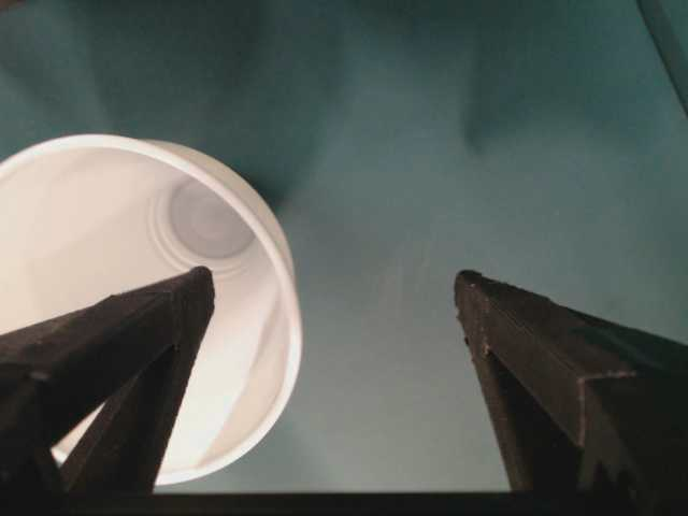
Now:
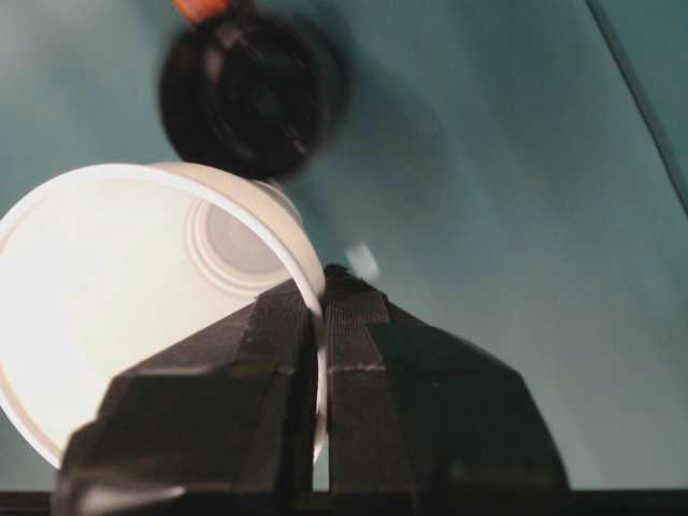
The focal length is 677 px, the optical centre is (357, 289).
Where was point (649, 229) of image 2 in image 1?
[626, 93]
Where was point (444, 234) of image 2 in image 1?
[275, 122]
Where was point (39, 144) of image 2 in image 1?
out of view
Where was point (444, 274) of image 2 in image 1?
[282, 192]
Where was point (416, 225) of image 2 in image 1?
[226, 107]
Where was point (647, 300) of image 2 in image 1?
[624, 218]
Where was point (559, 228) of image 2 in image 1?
[472, 99]
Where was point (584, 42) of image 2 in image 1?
out of view
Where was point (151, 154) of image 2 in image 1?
out of view
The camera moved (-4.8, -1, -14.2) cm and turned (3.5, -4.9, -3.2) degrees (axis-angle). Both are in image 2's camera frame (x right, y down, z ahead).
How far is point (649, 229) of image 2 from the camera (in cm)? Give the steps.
Same point in image 1: (626, 93)
Lens distortion: small
With the camera's turn undone = (626, 93) rotated by (-3.5, 4.9, 3.2) degrees = (701, 148)
Shift in y = 148 − 229 = -81 px
Pixels from centre = 148 − 289 = -141 px
Depth = (focal length × move down − pixels from centre × move ahead) / shift = (677 × (-1) − (-141) × (-14.2)) / (-81) = (-677 − 2002.2) / (-81) = -2679.2 / (-81) = 33.1 cm
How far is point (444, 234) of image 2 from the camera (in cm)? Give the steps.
Same point in image 1: (275, 122)
Lens distortion: small
With the camera's turn undone = (275, 122) rotated by (-3.5, 4.9, 3.2) degrees = (342, 164)
Shift in x = 342 − 444 = -102 px
Pixels from centre = 342 − 357 = -15 px
Depth = (focal length × move right − pixels from centre × move ahead) / shift = (677 × (-4.8) − (-15) × (-14.2)) / (-102) = (-3249.6 − 213) / (-102) = -3462.6 / (-102) = 33.9 cm
